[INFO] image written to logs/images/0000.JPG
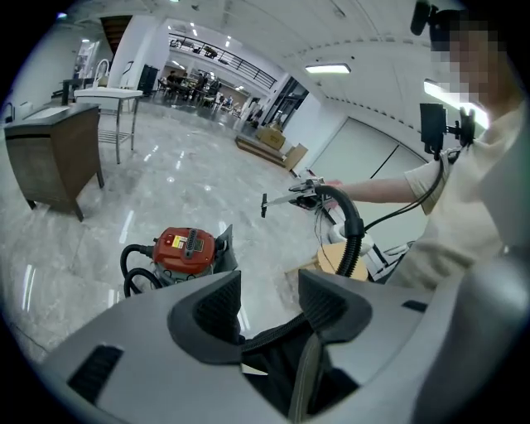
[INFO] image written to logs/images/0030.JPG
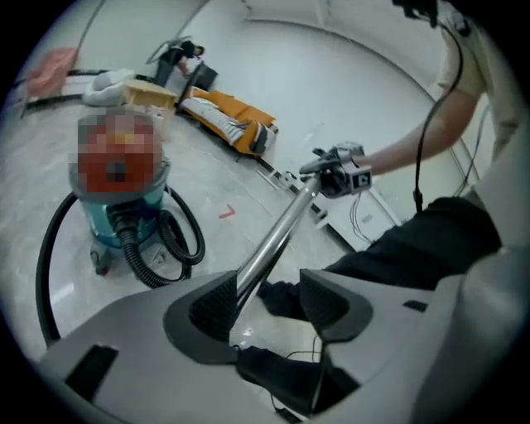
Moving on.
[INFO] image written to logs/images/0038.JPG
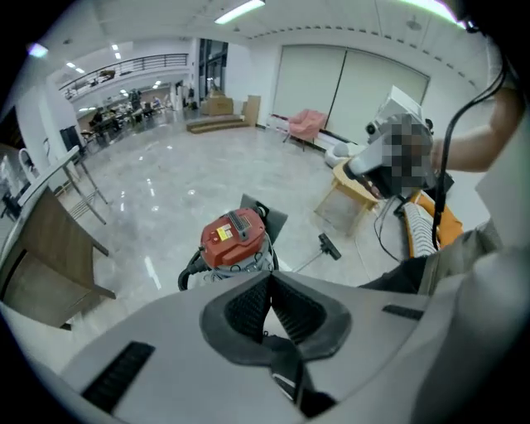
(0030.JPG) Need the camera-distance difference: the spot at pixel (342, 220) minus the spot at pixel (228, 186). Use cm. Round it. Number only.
29
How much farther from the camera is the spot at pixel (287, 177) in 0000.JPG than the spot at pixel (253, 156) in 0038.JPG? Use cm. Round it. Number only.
167
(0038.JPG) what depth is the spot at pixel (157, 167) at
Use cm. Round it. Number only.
151
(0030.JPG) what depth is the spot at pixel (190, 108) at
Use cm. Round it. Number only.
147
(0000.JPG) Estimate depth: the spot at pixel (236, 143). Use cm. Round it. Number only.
349
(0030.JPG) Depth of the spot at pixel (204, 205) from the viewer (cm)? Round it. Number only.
76
